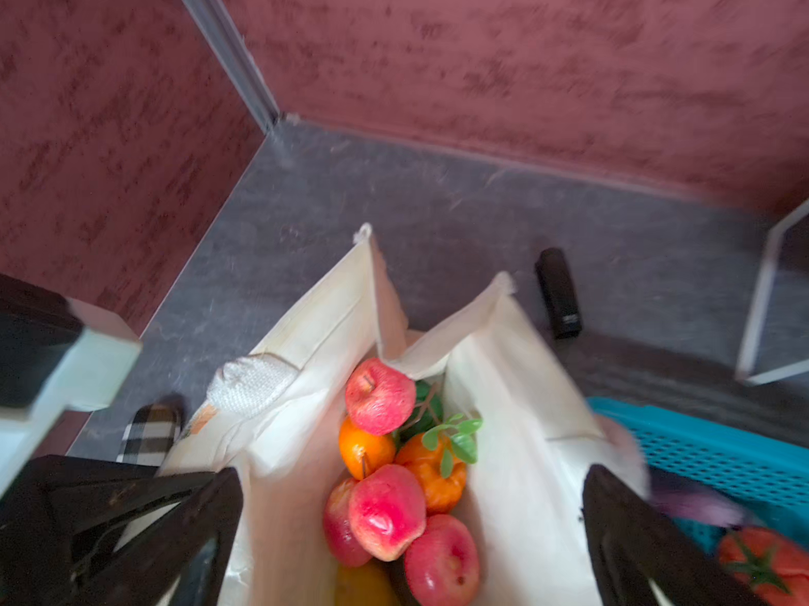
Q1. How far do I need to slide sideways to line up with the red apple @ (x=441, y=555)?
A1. 0.029 m to the right.

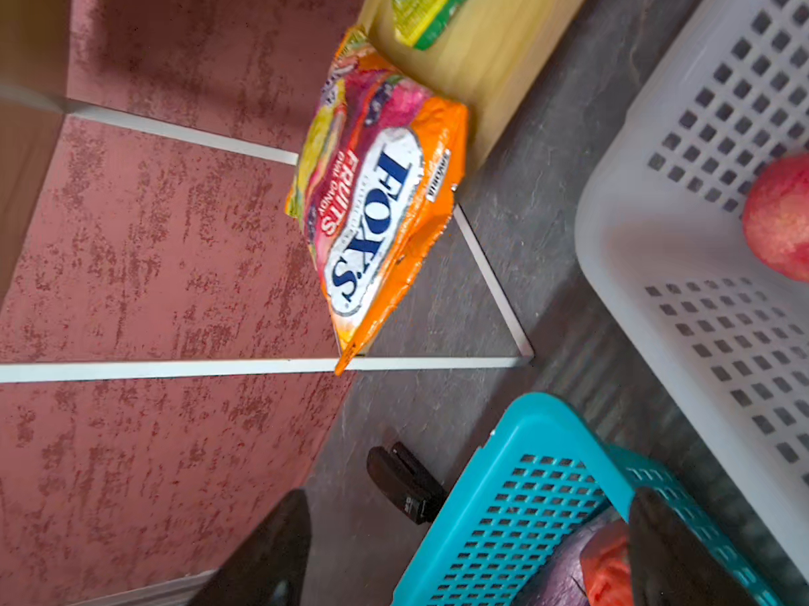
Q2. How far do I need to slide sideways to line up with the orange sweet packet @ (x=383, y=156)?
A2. 0.034 m to the left.

